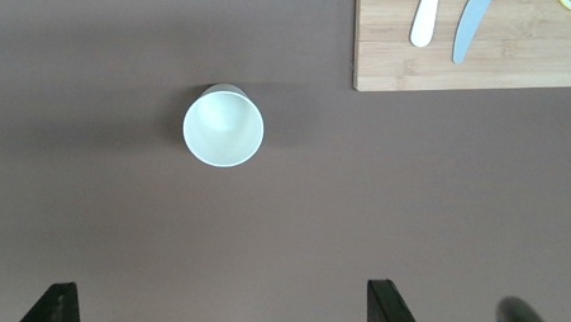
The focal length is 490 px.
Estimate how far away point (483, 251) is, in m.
0.61
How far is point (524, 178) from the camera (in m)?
0.59
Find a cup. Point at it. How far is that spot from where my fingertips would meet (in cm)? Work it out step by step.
Where the fingertips would meet: pixel (222, 288), depth ≈ 16.4 cm
Cup: pixel (222, 127), depth ≈ 53.1 cm
Forward = object depth - fingertip depth = 53.1 - 16.4 = 36.7 cm
Right of the fingertips ≈ -2.4 cm
Down from the fingertips ≈ -4.1 cm
Distance = sqrt(forward^2 + right^2 + down^2) = sqrt(36.7^2 + (-2.4)^2 + (-4.1)^2) = 37.0 cm
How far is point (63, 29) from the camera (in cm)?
51.5
